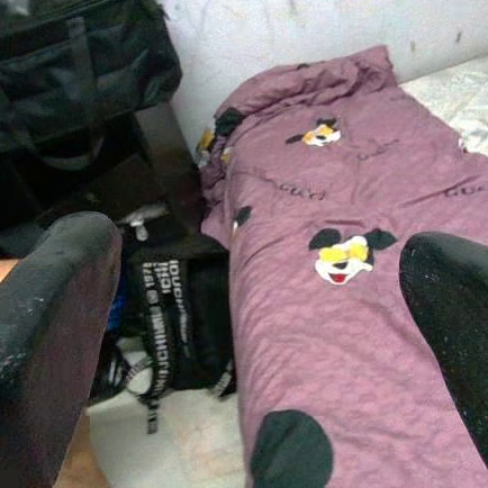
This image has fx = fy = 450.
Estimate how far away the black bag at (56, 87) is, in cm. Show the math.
Real size: about 28.4 cm
Endpoints: (34, 19), (83, 167)
Size in the image = sqrt((83 - 34)^2 + (167 - 19)^2) = 156 px
Distance = focal length * real size / size in the image = 450 * 28.4 / 156 = 81.9 cm
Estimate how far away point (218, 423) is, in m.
1.031
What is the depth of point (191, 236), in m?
1.096
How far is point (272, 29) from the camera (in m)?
1.231
